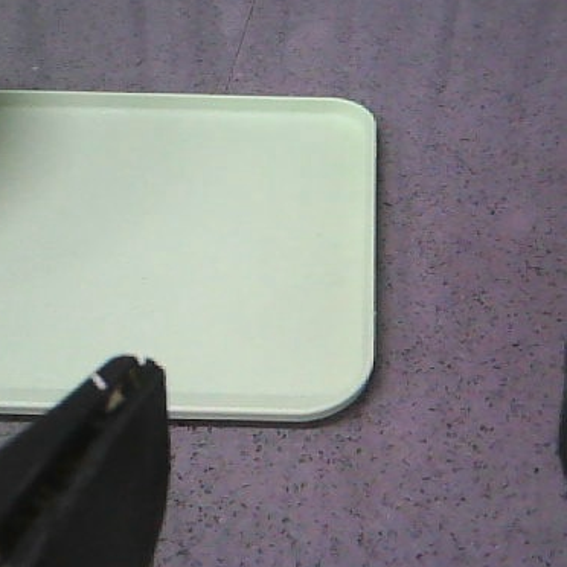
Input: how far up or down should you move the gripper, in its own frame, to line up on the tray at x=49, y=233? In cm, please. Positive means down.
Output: 10.0
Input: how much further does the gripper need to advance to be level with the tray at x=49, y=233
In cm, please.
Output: 29.6
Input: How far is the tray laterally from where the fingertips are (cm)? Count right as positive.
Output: -17.3
